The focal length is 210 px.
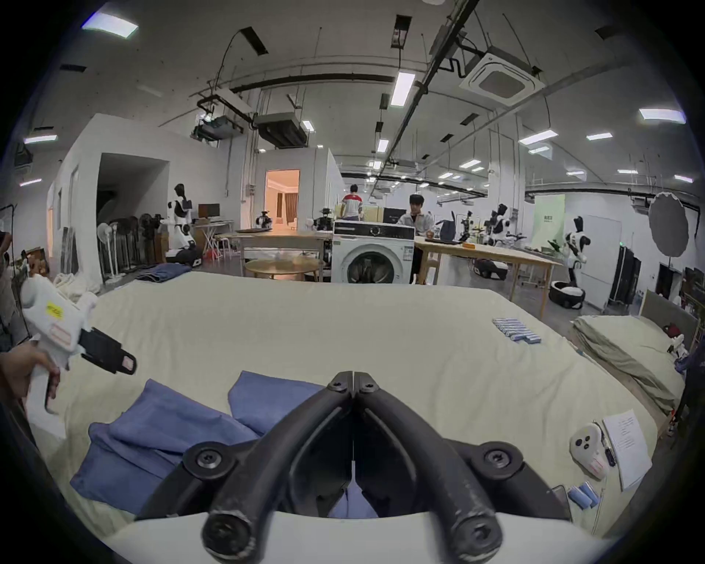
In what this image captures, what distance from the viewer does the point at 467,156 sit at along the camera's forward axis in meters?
7.03

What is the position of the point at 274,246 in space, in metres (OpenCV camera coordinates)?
(-0.644, -0.292, 1.644)

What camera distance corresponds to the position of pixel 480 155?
6339mm

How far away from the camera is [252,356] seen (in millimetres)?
429

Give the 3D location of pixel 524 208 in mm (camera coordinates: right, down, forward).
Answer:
(5421, -2309, 4848)

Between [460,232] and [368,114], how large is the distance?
5.76 meters

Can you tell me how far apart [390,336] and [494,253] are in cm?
142.0

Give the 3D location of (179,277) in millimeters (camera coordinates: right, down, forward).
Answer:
(-927, -27, 873)

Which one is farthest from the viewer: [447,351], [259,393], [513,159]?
[513,159]

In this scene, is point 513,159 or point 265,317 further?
point 513,159

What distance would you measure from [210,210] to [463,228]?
7720mm

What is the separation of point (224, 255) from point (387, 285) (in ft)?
14.09

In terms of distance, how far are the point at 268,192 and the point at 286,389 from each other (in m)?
7.33

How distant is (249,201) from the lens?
5.73 meters

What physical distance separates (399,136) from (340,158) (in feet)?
11.77

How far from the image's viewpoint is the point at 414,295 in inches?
34.91

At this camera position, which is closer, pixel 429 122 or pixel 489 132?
pixel 489 132

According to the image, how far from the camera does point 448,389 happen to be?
1.195 feet

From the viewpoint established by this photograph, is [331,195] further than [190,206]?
Yes

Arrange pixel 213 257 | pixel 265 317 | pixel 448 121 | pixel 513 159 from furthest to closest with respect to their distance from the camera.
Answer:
pixel 448 121 > pixel 513 159 > pixel 213 257 > pixel 265 317

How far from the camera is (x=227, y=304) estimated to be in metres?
0.66

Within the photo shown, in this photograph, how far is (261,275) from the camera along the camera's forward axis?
172.4 centimetres

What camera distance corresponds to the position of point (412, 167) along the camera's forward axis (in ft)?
26.00
